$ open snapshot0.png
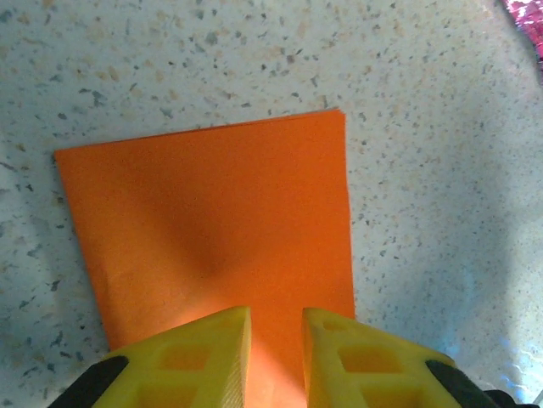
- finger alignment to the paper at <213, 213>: 2.0 centimeters to the left, then 2.3 centimeters up
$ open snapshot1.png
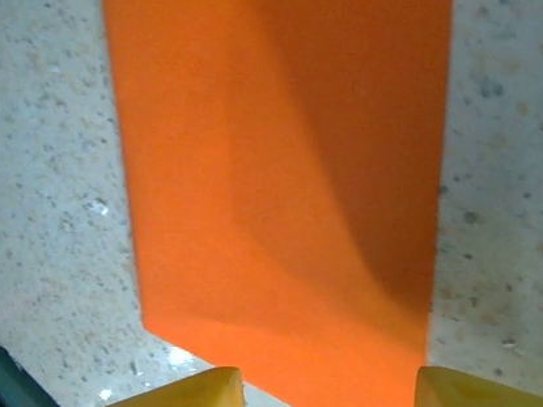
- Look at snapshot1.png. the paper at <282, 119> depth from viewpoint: 10.8 centimeters
